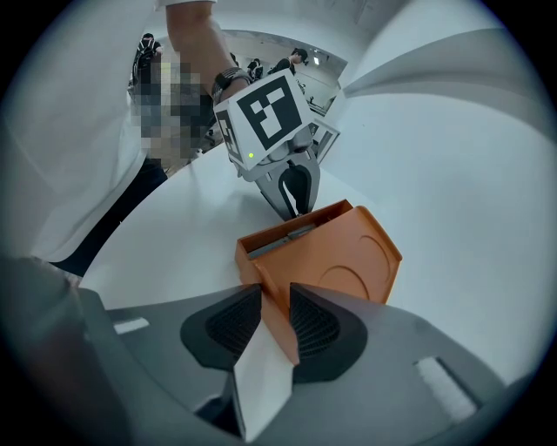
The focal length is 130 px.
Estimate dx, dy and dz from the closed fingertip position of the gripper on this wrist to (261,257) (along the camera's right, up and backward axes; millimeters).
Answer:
(-10, 17, -19)

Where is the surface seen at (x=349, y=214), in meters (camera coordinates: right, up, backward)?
(0.125, 0.010, -0.213)

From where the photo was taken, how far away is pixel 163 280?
12.0 centimetres

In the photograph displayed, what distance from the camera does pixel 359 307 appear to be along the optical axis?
0.061 m

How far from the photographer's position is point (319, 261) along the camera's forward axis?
0.142 m

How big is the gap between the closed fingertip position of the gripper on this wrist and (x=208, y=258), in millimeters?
101

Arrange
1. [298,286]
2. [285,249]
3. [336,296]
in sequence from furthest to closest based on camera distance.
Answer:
1. [285,249]
2. [298,286]
3. [336,296]

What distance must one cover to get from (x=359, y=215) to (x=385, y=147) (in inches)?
24.64

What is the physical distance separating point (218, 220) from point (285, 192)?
0.384ft

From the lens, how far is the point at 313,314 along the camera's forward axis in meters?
0.075

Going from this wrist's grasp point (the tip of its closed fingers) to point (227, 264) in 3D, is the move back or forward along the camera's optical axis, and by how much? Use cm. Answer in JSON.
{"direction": "forward", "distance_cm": 5.7}

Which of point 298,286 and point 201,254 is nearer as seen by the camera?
point 298,286

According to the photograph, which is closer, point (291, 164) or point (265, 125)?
point (265, 125)

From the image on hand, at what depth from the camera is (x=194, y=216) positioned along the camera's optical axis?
0.191 meters

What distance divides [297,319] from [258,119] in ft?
0.557

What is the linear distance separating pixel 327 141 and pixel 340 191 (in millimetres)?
1683

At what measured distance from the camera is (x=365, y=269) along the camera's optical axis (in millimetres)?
156

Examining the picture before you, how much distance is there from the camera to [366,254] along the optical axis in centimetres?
17.3

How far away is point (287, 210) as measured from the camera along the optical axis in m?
0.195

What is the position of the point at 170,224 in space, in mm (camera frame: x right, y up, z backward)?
(-163, -6, -165)

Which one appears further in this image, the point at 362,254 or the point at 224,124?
the point at 362,254

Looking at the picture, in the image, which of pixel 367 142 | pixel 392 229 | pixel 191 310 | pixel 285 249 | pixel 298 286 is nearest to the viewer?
pixel 191 310

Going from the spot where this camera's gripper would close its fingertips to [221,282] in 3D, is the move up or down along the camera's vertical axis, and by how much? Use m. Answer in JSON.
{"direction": "down", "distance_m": 0.024}

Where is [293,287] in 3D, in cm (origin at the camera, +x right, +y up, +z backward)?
(1.3, -5.6, -10.2)

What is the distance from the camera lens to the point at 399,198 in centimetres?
37.4

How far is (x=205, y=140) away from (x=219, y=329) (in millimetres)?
1874

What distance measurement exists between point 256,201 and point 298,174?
0.102 m
